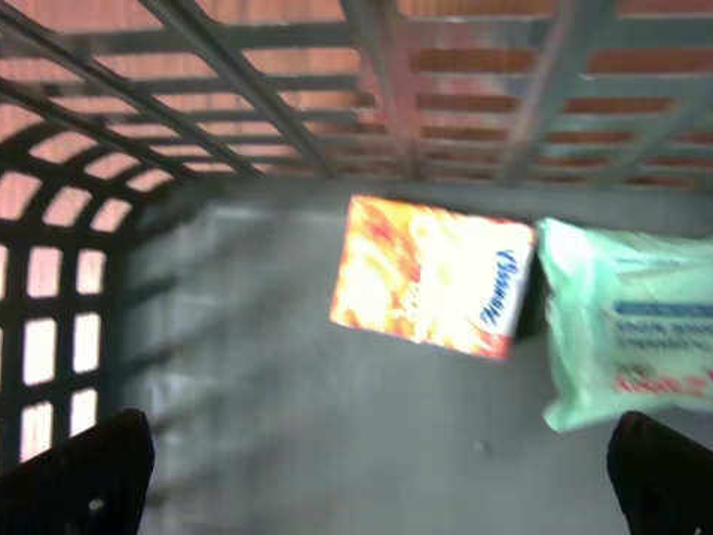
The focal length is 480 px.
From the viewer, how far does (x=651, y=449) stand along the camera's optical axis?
3.18 inches

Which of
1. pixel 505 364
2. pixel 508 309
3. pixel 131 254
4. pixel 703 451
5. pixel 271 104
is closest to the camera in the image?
pixel 703 451

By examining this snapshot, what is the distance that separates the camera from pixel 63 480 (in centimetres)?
7.5

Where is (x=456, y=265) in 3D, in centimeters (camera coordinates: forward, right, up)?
(18.6, 3.9, 0.1)

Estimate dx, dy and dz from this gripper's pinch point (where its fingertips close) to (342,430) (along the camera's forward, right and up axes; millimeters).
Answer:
(129, -9, -41)

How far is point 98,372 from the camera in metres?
0.230

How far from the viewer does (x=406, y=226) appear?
19.0 cm

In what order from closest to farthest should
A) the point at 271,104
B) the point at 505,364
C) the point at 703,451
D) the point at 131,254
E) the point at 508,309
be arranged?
the point at 703,451 → the point at 271,104 → the point at 508,309 → the point at 505,364 → the point at 131,254

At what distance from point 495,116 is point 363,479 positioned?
0.171 meters

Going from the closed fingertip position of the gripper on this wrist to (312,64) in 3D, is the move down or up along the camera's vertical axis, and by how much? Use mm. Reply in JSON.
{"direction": "up", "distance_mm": 79}

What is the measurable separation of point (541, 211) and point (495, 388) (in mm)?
79

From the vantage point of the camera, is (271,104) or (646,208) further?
(646,208)

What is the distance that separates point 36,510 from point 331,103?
0.106 meters

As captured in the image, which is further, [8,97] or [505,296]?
[505,296]

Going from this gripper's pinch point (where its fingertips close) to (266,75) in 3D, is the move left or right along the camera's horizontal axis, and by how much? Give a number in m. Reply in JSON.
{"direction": "left", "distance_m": 0.024}

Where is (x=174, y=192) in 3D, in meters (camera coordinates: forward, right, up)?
(0.230, -0.085, 0.035)

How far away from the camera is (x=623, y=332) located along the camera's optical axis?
0.564 ft

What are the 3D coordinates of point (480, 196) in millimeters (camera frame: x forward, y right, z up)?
(201, 52, 30)

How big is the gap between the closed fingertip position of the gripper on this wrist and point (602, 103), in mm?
94

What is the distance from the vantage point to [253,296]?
23.2cm

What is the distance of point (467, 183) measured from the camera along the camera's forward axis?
0.197 metres

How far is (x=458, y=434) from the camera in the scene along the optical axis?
0.213 meters

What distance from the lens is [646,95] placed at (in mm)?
106

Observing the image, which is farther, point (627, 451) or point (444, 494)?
point (444, 494)

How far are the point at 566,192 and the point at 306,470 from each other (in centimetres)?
17.0

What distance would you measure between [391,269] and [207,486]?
14.4 cm

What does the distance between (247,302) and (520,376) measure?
0.426 feet
